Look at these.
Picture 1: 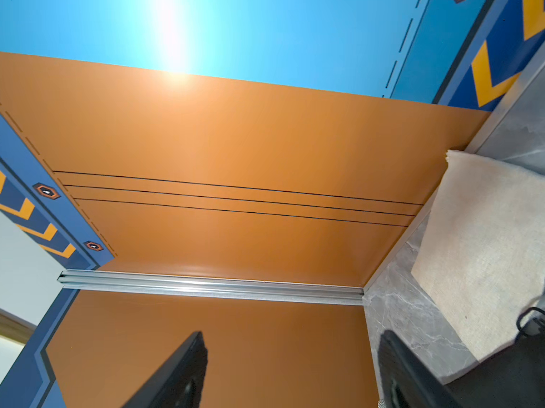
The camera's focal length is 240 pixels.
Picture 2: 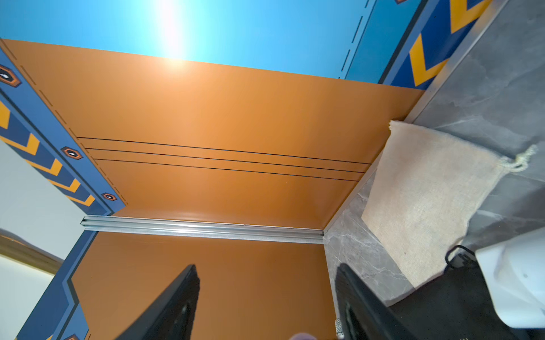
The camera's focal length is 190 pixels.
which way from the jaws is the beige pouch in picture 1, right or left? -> right
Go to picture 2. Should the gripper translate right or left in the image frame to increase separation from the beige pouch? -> left
